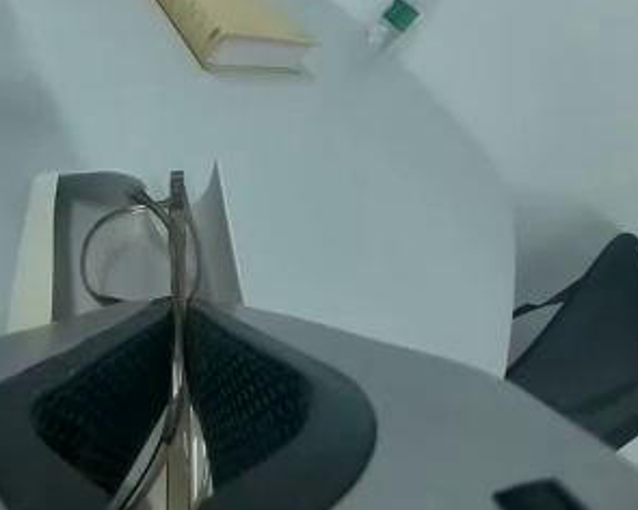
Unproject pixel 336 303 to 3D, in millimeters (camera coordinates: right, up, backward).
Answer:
(13, -35, -254)

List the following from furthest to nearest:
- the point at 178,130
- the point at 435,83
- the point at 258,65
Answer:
the point at 435,83
the point at 258,65
the point at 178,130

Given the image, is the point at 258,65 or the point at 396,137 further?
the point at 396,137

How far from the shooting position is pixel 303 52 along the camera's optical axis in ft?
1.13

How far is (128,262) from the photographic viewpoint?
15.4 cm

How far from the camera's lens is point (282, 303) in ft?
0.72

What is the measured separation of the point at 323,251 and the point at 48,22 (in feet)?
0.98

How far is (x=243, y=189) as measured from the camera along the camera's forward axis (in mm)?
234

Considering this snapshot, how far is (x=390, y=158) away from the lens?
16.53 inches

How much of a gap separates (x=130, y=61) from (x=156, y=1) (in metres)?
0.13

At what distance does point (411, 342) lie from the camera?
0.980 ft

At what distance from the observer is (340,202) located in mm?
308

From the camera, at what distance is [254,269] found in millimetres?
215

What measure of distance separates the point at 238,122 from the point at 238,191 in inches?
2.96

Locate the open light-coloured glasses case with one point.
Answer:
(50, 247)

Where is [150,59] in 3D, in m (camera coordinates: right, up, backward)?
(-0.136, 0.164, -0.217)

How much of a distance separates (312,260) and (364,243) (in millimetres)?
70

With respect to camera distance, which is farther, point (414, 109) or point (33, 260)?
point (414, 109)
